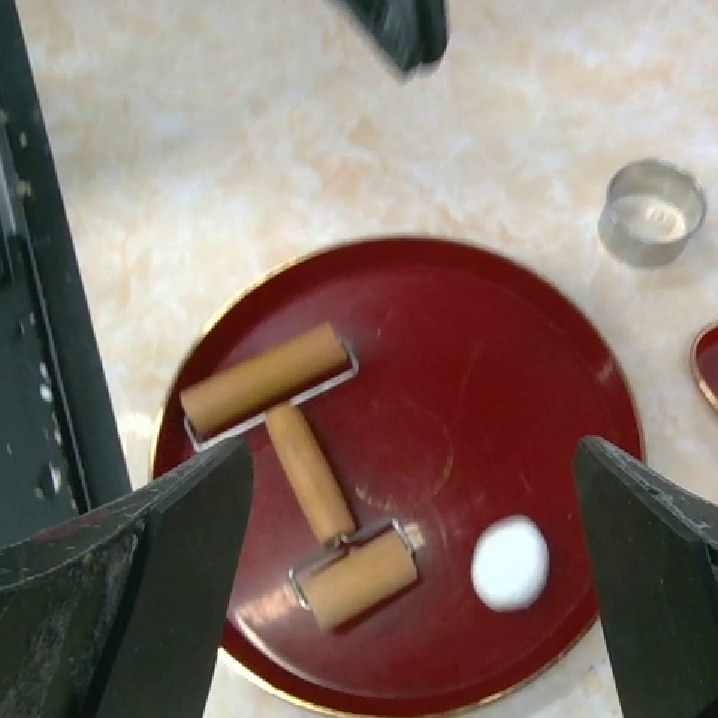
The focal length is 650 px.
Q1. If a robot misplaced the dough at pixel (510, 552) onto the wooden roller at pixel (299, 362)'s location, which direction in the image fixes it, right or left?
A1. right

Q2. For someone facing the camera, would it be right to tell them the wooden roller is on their right compared to the dough?
A2. yes

